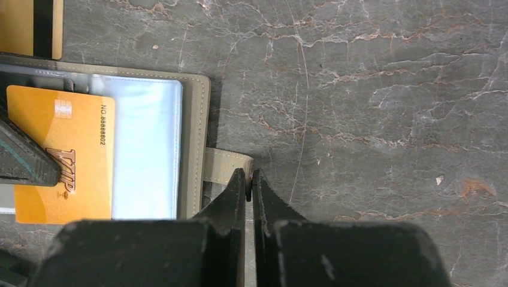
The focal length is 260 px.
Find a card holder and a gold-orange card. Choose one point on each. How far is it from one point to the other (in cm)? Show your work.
Card holder: at (208, 164), depth ≈ 16.3 cm
Gold-orange card: at (66, 119), depth ≈ 15.0 cm
Difference in the image plane ≈ 8.6 cm
Depth difference = 16.3 − 15.0 = 1.3 cm
Total distance = √(difference in the image plane² + depth difference²) = √(8.6² + 1.3²) = 8.7 cm
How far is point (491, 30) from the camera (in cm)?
14.2
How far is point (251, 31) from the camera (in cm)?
15.1
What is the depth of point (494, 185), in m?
0.152
